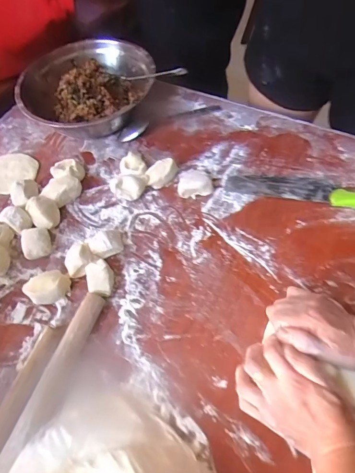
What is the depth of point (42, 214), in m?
0.52
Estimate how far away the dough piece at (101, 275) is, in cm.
46.7
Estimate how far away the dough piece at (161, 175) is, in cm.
54.9
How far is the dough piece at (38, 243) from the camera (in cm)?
50.4
